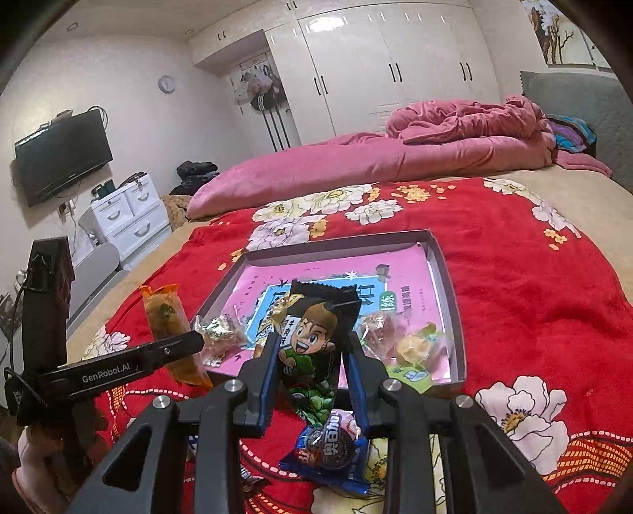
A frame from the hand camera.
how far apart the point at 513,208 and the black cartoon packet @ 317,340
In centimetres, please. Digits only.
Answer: 44.0
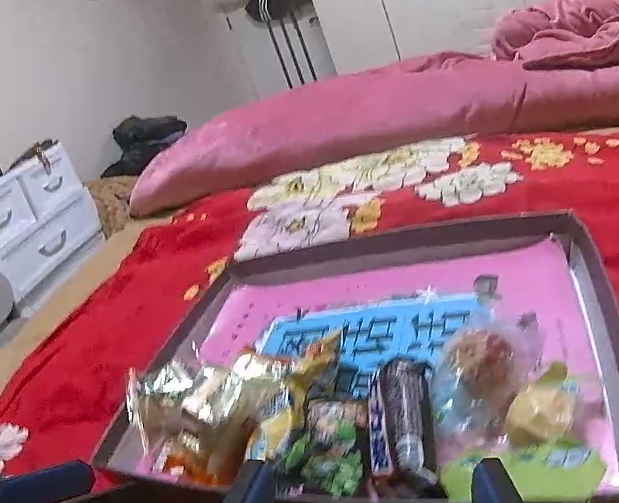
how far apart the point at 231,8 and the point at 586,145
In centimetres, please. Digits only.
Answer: 345.5
